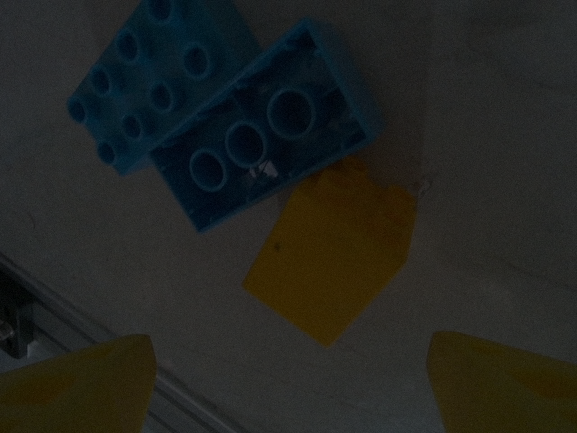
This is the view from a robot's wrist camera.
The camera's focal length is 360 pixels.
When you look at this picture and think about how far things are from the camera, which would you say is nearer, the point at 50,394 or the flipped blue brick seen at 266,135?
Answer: The point at 50,394.
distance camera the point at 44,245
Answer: 19.9 cm.
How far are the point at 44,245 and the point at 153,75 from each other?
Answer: 15.0 cm.
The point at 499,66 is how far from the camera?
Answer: 8.6 cm.
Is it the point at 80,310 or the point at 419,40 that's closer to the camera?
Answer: The point at 419,40.
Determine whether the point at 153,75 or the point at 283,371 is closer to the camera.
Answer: The point at 153,75.
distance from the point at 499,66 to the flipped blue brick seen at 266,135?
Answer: 6.0 cm.
